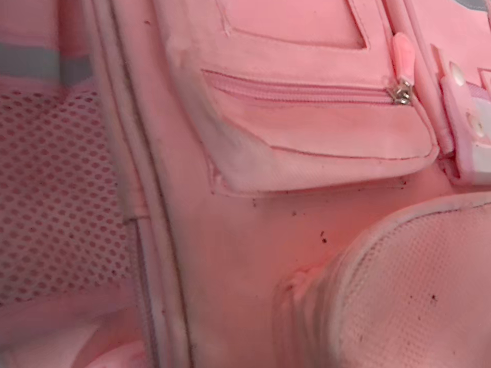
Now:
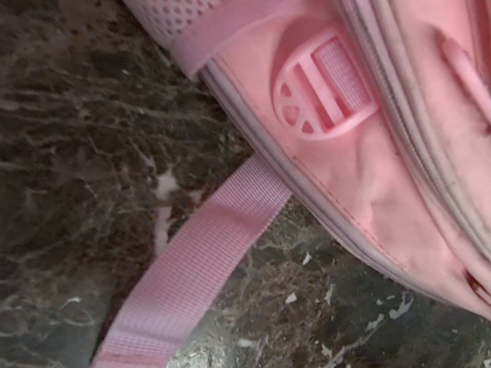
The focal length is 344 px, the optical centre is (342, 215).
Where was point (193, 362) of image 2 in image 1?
out of view
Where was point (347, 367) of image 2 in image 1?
out of view
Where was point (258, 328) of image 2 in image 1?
out of view
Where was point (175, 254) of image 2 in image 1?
out of view
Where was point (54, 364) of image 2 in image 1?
out of view
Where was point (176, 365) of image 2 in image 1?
out of view
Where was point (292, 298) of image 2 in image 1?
out of view
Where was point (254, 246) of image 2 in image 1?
out of view
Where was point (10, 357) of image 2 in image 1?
out of view
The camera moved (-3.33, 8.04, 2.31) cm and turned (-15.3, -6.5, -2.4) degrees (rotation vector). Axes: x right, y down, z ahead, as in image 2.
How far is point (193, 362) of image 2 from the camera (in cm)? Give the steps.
In image 1: out of view, so can't triangulate
Depth by eye: about 15.5 cm
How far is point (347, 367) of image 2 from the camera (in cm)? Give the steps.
In image 1: out of view, so can't triangulate
Depth by eye: about 20.3 cm
